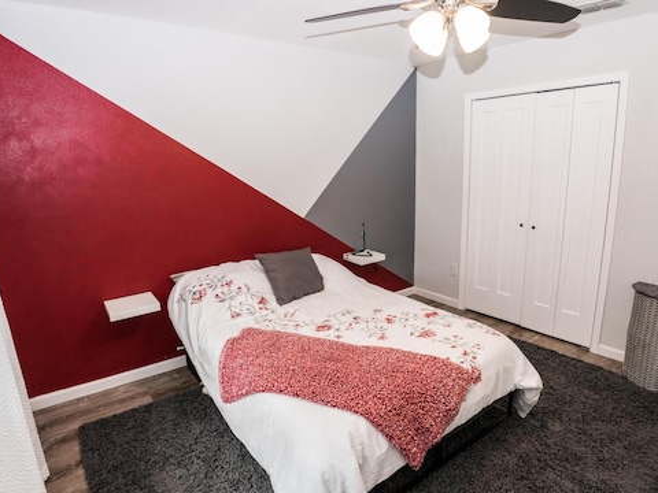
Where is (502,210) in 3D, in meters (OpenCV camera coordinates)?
(1.50, -0.31, 3.52)

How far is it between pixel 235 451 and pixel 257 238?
1601 mm

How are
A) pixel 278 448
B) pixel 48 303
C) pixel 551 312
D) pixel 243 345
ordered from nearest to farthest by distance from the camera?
pixel 278 448 → pixel 243 345 → pixel 48 303 → pixel 551 312

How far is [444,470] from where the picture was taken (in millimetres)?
1967

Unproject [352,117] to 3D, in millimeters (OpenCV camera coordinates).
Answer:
(215, -1140, 3623)

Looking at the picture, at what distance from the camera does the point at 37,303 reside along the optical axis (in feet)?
8.29

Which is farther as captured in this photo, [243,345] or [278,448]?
[243,345]

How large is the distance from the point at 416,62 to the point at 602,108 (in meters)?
1.61

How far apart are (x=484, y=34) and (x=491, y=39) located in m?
1.69

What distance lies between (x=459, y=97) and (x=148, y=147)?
261 cm

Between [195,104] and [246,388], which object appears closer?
[246,388]

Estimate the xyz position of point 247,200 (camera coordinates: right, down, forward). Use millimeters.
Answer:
(-624, -353, 3190)

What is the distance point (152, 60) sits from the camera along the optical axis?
8.62ft

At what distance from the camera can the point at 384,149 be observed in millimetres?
3895

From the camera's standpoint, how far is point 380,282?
4171mm

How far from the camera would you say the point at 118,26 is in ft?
8.18

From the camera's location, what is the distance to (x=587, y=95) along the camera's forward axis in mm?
2863

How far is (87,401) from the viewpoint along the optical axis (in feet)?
8.73

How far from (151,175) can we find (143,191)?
114mm

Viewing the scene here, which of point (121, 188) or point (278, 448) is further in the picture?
point (121, 188)

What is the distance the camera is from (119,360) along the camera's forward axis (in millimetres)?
2845

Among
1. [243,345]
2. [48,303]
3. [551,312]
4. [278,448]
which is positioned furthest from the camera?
[551,312]

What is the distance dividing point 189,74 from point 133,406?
2.16 metres
